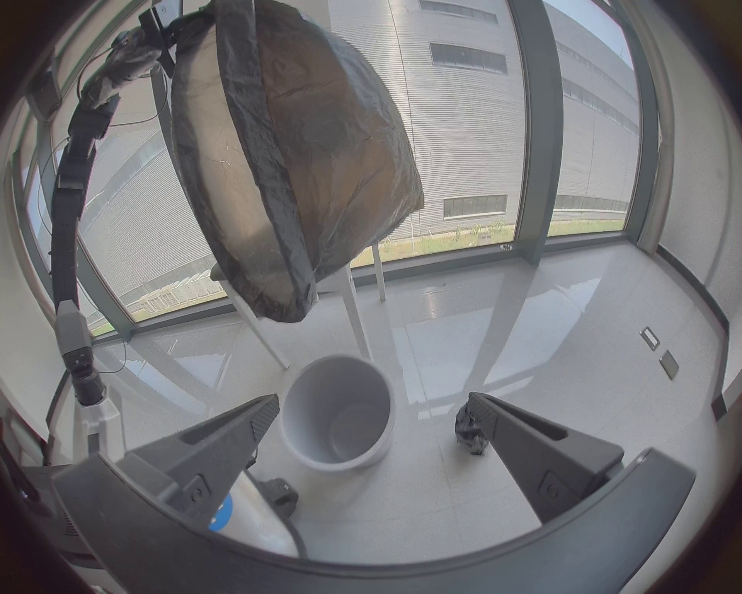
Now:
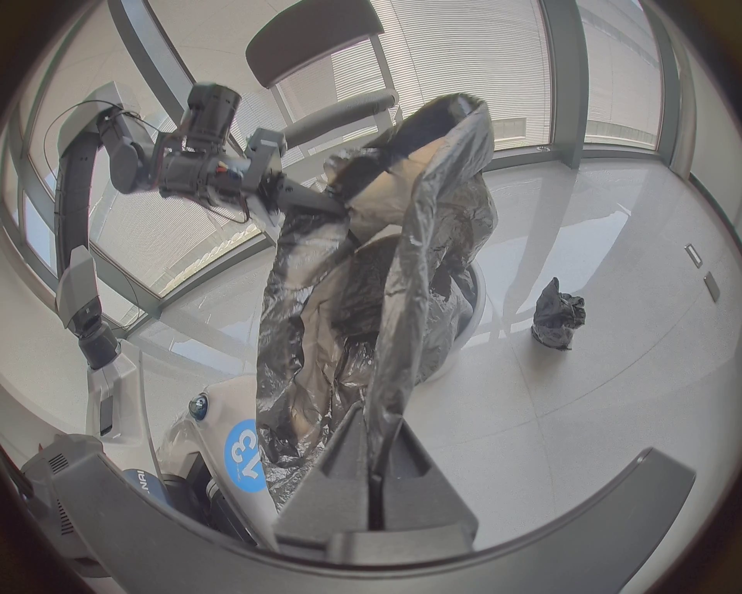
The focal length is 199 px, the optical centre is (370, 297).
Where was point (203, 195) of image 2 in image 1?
moved
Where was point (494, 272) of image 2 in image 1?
[435, 374]
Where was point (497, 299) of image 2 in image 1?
[433, 400]
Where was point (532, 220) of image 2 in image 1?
[482, 323]
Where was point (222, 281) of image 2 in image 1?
[197, 327]
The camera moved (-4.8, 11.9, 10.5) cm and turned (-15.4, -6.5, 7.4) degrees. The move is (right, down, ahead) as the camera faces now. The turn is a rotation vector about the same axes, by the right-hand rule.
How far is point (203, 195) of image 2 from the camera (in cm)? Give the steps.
In image 1: it moved, so can't triangulate
Depth by eye ≈ 15.8 cm
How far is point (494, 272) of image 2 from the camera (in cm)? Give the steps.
In image 1: (435, 374)
Lens distortion: too large to triangulate
Depth by eye ≈ 49.2 cm
